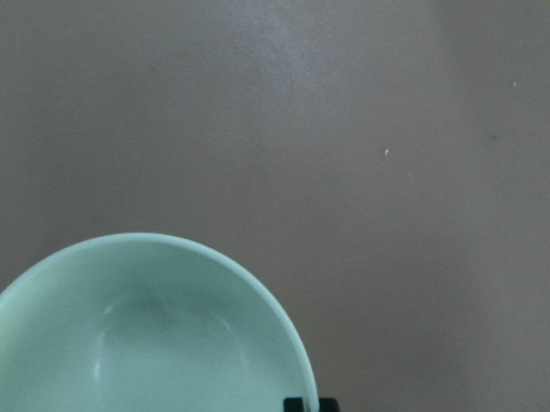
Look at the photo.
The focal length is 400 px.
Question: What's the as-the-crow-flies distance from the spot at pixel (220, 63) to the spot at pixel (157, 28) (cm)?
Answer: 4.2

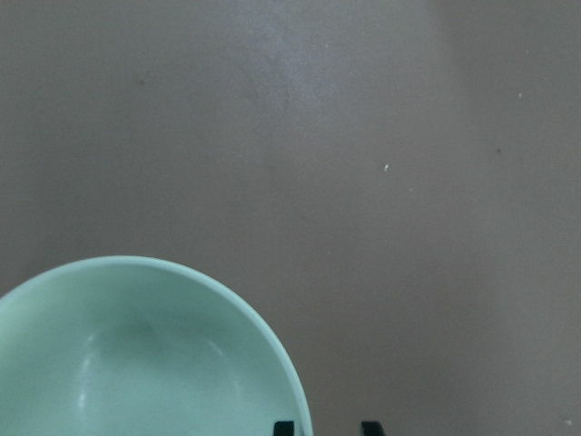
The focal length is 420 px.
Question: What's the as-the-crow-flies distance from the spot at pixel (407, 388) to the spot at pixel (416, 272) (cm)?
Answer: 5.5

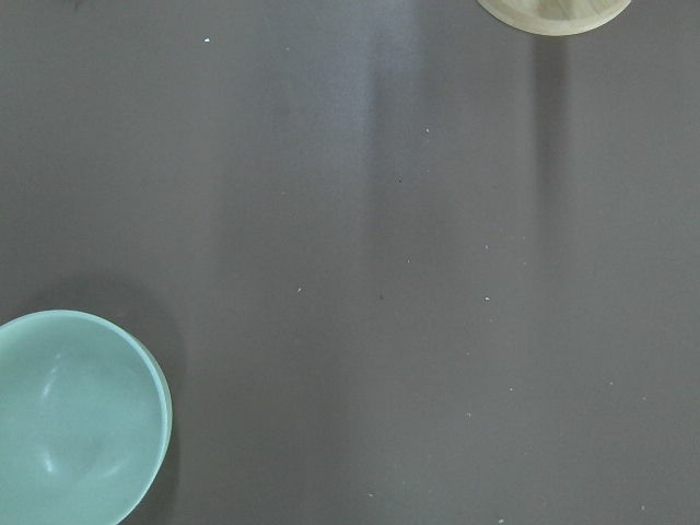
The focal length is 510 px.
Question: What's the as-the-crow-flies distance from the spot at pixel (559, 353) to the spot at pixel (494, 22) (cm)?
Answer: 25.3

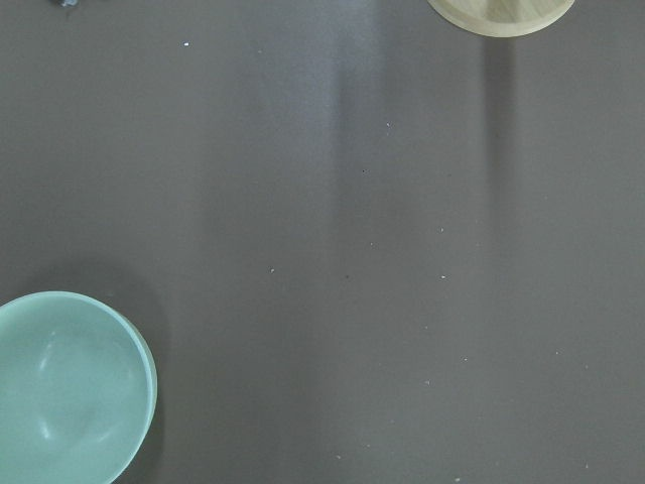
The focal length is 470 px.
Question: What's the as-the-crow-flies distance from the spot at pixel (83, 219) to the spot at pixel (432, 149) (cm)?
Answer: 28.6

